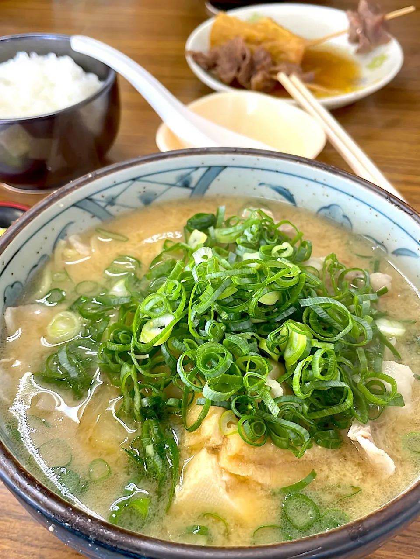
If you measured the small white dish at (255, 123) with a tape, what would you get along its longest side? Tell me briefly. Probably 0.092 m.
